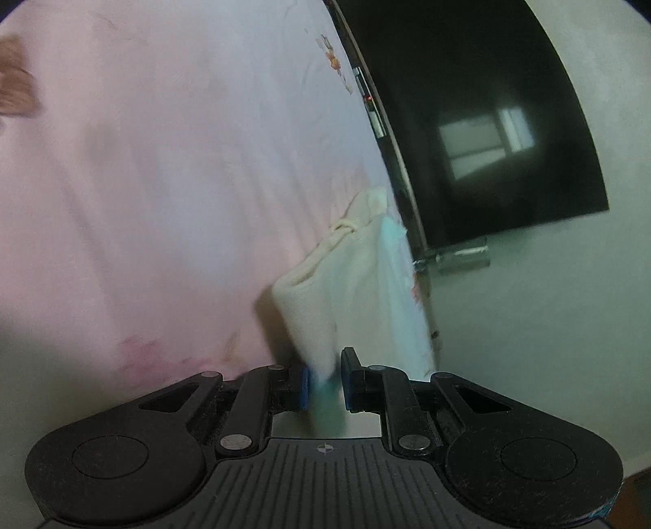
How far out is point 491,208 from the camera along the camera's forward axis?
0.789m

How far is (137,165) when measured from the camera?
6.2 cm

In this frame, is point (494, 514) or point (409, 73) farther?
point (409, 73)

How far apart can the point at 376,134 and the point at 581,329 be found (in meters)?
1.156

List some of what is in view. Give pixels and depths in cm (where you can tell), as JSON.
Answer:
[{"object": "pale mint-and-cream garment", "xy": [349, 293]}, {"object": "pink floral bedsheet", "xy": [142, 183], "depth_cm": 6.3}, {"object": "dark television", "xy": [467, 101], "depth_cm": 71.9}]

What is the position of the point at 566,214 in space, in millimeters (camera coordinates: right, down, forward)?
(720, -206, 692)

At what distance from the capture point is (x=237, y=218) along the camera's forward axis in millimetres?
100

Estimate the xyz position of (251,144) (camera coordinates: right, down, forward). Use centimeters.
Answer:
(-3.1, -5.6, 11.2)

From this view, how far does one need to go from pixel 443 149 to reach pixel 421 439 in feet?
2.966

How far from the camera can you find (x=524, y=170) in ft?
2.345

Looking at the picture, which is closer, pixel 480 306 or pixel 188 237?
pixel 188 237

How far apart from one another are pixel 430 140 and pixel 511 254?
556 mm

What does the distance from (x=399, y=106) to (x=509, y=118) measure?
34.3cm

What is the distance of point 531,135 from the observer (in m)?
0.673

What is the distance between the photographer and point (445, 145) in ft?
2.581

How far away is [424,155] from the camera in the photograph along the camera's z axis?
81.8cm

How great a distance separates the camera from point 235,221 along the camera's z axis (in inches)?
3.88

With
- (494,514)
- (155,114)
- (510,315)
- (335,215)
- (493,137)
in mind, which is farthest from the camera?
(510,315)
